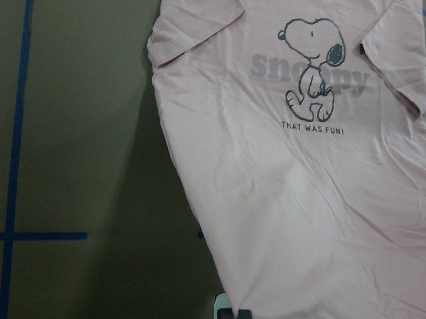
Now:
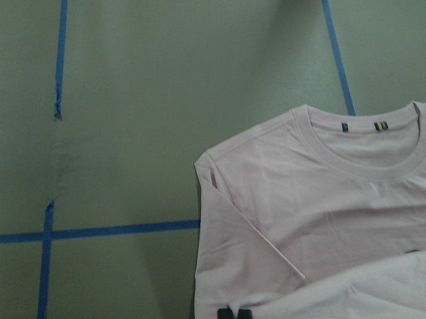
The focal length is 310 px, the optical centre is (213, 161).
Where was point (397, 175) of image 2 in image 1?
out of view
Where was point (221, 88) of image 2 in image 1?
out of view
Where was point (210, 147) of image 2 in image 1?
out of view
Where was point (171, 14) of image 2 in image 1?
out of view
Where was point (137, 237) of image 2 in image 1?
out of view
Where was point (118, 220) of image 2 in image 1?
out of view
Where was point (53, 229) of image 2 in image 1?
out of view
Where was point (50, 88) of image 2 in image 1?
out of view
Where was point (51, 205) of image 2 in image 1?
out of view
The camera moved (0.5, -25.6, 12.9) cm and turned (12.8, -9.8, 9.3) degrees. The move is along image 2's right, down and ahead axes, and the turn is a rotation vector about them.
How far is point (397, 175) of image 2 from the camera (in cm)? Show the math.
Same point in image 1: out of view, so can't triangulate
Depth by eye ≈ 40.1 cm
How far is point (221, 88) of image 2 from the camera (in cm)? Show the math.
Same point in image 1: out of view, so can't triangulate
Depth by eye ≈ 42.8 cm
